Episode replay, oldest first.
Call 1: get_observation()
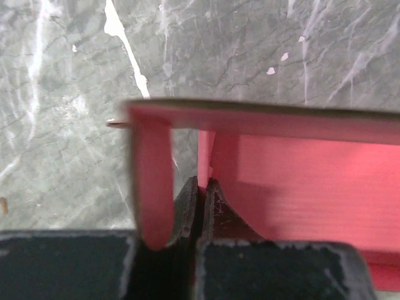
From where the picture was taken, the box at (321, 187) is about 14.8 cm away.
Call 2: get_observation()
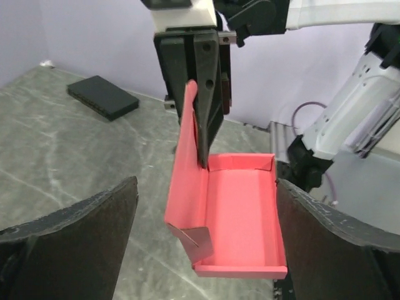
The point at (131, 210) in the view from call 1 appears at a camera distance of 16.0 cm.
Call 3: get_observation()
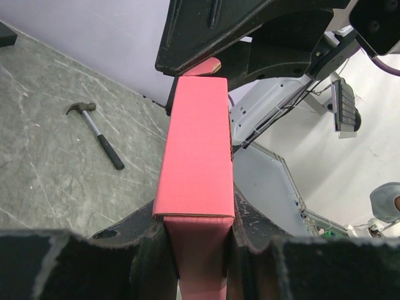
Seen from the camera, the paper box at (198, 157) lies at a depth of 9.7 cm.
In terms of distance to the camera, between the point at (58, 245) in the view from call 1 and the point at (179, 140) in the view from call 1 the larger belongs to the point at (179, 140) in the view from call 1.
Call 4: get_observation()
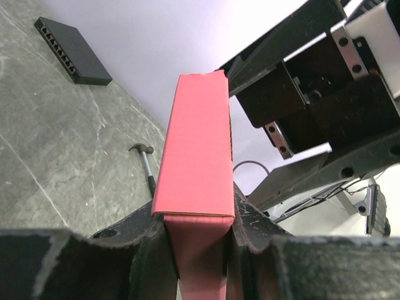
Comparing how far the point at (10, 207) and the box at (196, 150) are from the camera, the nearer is the box at (196, 150).
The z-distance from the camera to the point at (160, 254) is 7.9 cm.
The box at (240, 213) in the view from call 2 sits 28.0 cm from the camera.
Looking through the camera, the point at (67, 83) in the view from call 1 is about 15.8 cm away.
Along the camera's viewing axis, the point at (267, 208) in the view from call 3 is 78.2 cm out.
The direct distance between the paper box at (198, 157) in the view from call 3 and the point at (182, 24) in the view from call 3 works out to 8.6 cm.
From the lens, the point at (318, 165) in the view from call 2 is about 51.5 cm away.
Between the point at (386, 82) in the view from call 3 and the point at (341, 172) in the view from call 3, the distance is 64.1 cm.
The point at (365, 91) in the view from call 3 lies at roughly 117.6 cm from the camera.
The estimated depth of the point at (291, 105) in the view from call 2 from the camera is 79.5 cm.
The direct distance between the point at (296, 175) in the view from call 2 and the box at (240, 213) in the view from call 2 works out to 30.7 cm.
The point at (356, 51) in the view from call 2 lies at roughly 66.6 cm from the camera.
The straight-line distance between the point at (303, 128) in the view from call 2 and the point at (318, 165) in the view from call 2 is 35.4 cm.
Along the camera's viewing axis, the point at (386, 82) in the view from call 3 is 115.9 cm out.
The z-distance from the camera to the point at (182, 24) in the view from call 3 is 14.6 cm.
